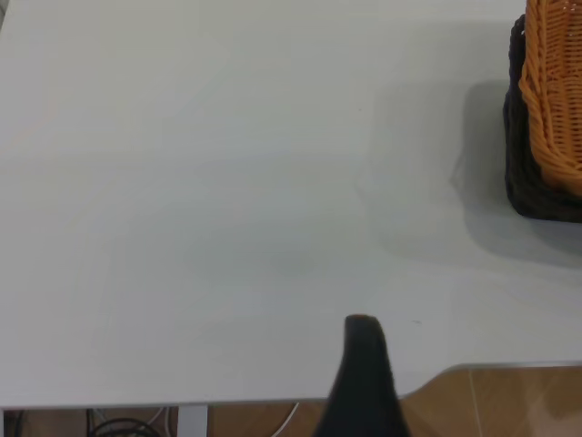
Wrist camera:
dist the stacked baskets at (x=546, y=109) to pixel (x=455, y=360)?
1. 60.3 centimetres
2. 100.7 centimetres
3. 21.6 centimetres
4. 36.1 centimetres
3

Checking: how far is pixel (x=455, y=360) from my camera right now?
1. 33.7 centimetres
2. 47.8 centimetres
2

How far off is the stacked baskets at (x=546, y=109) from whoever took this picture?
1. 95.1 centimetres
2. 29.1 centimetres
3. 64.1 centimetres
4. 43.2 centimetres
4

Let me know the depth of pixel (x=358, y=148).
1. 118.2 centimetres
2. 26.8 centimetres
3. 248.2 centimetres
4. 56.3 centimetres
4

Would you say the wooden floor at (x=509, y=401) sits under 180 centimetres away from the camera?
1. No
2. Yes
2

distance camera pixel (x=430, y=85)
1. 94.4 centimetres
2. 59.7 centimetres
2

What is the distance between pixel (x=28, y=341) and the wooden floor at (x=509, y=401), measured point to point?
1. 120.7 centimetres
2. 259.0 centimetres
1

